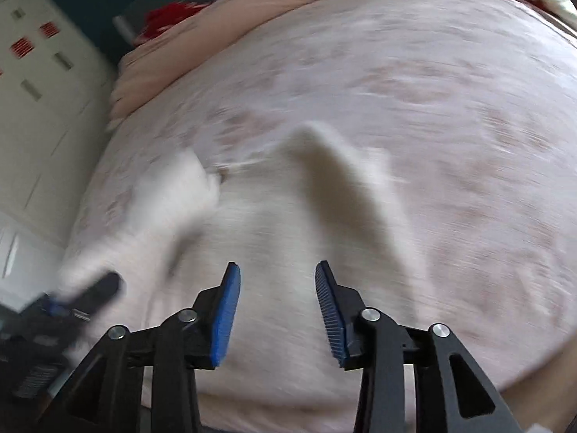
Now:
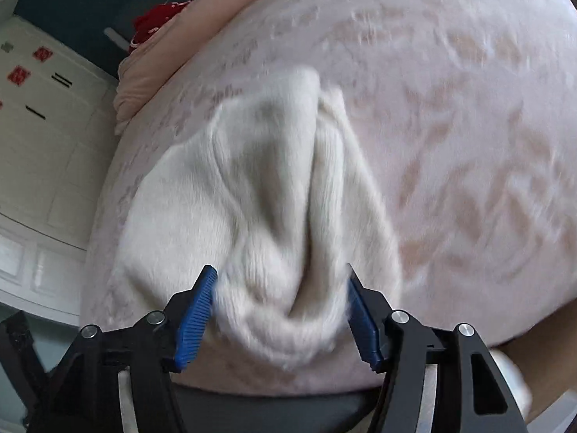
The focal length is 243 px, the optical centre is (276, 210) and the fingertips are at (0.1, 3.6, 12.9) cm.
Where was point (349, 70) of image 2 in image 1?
[386, 126]
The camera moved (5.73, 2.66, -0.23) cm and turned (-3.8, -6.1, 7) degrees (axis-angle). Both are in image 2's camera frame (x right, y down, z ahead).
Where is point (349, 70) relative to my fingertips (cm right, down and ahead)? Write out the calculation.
Match in image 1: (386, 126)
Lens distortion: large, but it mostly cancels out here
Without the rotation = (386, 126) rotated by (3.8, 6.1, -7) degrees = (409, 87)
Shift in x = 409 − 349 = 60 px
Pixels from centre = 409 − 276 = 133 px
Depth = (focal length × move right − pixels from centre × move ahead) ÷ shift = (243 × 5.73 − 133 × (-0.23)) ÷ 60 = (1392.39 − (-30.59)) ÷ 60 = 1422.98 ÷ 60 = 23.7 cm
Right of the camera ≈ 8.5 cm
Down from the camera ≈ -16.1 cm
From the fingertips = (right, down, depth) − fingertips = (8.5, -16.1, 23.7) − (0.1, 3.6, 12.9) = (8.4, -19.7, 10.8) cm
Would the fingertips close on that exact spot? no
